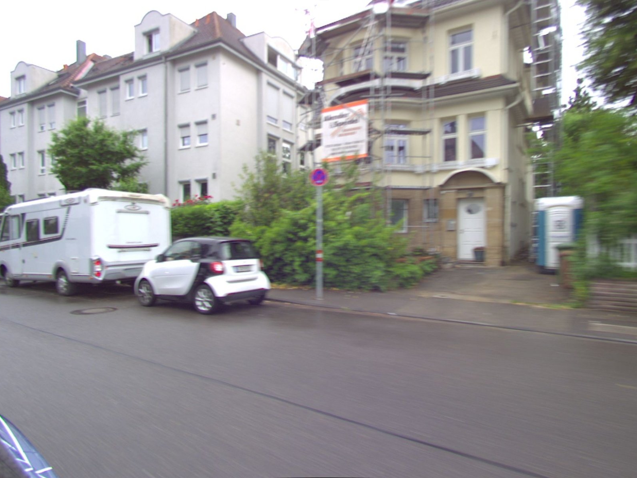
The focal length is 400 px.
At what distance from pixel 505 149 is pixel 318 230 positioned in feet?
26.1

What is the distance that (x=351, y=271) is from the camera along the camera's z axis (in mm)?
10255

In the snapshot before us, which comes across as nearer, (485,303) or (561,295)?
(485,303)

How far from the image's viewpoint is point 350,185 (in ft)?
41.5

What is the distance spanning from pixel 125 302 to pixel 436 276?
8624 mm

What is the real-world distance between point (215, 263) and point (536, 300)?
6.72 metres

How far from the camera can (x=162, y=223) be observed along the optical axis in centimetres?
1138

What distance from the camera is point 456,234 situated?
14730mm

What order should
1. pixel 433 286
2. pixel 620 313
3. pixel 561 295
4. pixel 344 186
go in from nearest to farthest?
pixel 620 313 < pixel 561 295 < pixel 433 286 < pixel 344 186

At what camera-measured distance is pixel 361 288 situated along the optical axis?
10.2 meters

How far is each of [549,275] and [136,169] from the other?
17327 mm

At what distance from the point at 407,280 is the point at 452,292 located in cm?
138

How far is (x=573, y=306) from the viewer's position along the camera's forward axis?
7748 mm

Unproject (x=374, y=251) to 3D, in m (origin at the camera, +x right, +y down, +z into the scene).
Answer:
(1.43, 0.31, 10.07)

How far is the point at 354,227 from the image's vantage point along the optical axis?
10912 mm

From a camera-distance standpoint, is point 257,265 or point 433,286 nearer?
point 257,265

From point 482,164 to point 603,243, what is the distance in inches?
280

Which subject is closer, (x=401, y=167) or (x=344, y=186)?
(x=344, y=186)

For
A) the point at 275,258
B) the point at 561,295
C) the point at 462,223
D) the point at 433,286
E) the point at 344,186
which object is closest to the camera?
the point at 561,295

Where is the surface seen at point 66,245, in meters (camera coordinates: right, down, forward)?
(-6.44, 0.16, 10.29)

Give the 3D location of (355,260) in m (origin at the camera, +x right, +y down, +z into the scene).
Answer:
(0.95, 0.54, 10.10)

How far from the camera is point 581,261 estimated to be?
8.09 metres

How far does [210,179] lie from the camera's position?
19662mm
